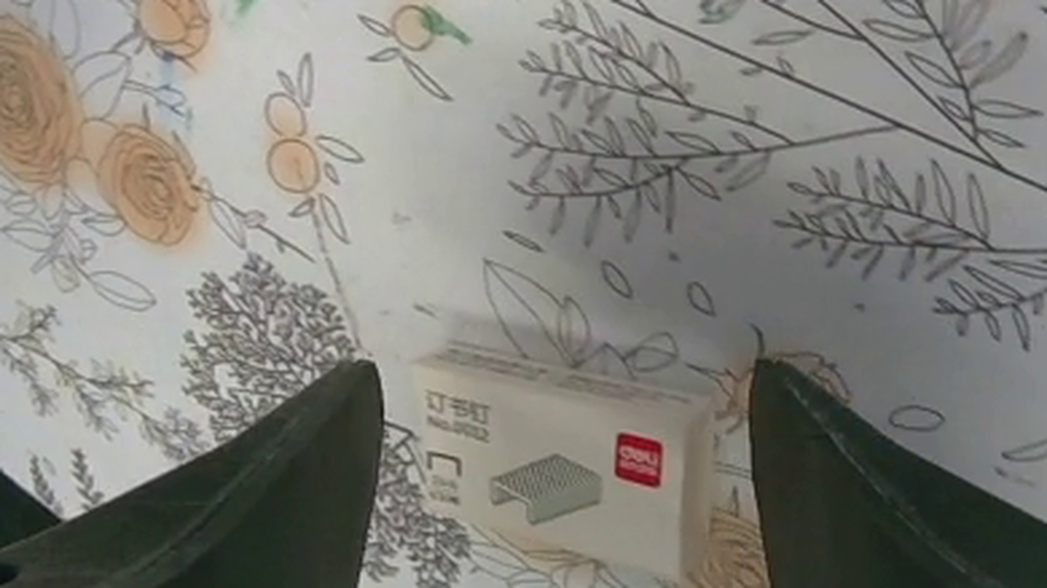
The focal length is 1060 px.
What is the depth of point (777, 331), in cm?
17.5
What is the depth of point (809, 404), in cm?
12.3
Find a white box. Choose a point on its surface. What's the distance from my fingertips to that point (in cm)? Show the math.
Where the fingertips would meet: pixel (563, 386), depth ≈ 14.9 cm
White box: pixel (586, 465), depth ≈ 18.0 cm
Forward = object depth - fingertip depth = 18.0 - 14.9 = 3.1 cm
Right of the fingertips ≈ 0.4 cm
Down from the fingertips ≈ 1.8 cm
Distance = sqrt(forward^2 + right^2 + down^2) = sqrt(3.1^2 + 0.4^2 + 1.8^2) = 3.6 cm
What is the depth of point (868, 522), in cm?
9.0
